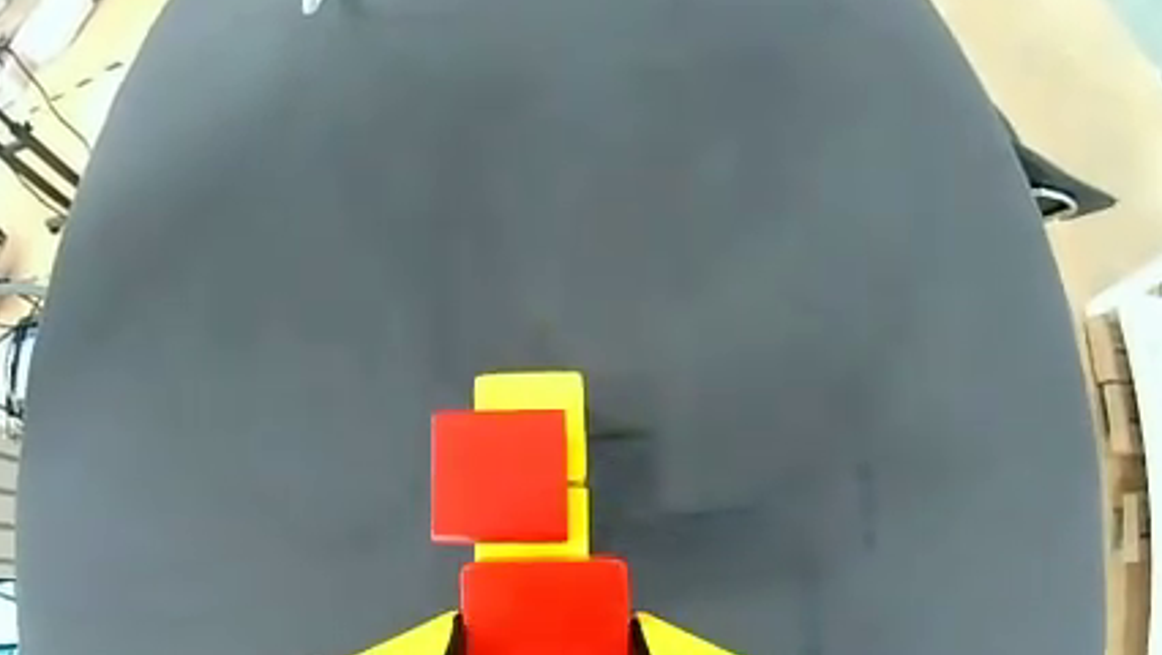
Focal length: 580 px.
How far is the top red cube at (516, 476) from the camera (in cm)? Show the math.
Physical size ≈ 3.0 cm
Edges: (432, 476), (565, 476)
Apparent size = 565 - 432 = 133 px
Distance = focal length · physical size / apparent size = 580 · 3.0 / 133 = 13.1 cm
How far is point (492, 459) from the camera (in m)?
0.127
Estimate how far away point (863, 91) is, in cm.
29.0
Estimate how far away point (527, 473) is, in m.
0.126
